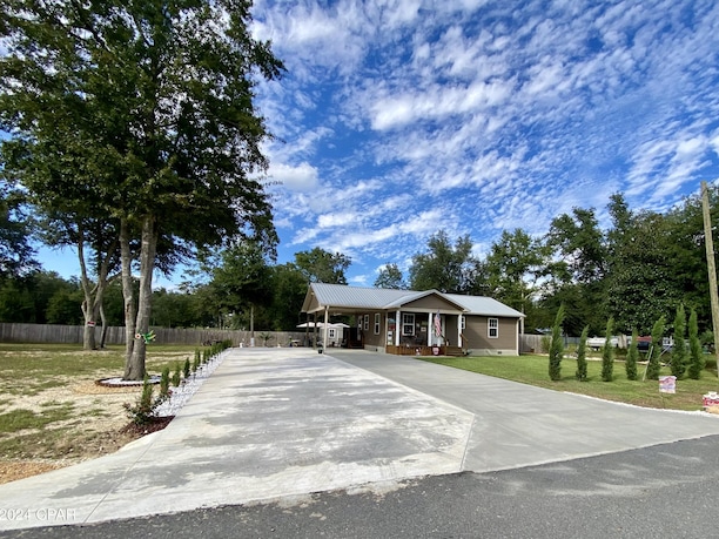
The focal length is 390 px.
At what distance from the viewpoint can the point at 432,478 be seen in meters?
4.10

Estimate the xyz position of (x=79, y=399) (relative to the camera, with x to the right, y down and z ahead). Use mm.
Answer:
(-5704, 2659, 8034)

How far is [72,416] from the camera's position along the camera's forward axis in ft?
21.9

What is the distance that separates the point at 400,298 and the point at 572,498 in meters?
20.2

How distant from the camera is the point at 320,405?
750cm

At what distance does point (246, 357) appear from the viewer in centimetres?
1751

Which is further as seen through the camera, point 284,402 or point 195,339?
point 195,339

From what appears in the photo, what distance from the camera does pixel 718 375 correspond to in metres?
14.0

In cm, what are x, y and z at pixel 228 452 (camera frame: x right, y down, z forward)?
(-158, 221, 474)

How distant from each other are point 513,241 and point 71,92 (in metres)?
39.8

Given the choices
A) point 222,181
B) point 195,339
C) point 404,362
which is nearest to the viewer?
point 222,181

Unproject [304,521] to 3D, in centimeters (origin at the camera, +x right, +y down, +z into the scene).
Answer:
(-43, 200, 311)

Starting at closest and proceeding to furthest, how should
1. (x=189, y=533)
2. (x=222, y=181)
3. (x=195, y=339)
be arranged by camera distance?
(x=189, y=533)
(x=222, y=181)
(x=195, y=339)

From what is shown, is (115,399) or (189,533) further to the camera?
(115,399)

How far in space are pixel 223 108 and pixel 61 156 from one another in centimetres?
399

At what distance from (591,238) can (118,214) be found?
143 feet

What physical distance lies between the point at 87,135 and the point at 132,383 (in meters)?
6.03

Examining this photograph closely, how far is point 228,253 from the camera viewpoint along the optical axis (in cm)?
3058

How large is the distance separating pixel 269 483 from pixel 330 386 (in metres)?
5.88

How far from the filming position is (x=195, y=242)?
531 inches

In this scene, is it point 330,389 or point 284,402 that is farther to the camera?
point 330,389

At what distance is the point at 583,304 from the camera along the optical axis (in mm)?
38115

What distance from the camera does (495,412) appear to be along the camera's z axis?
7237 mm
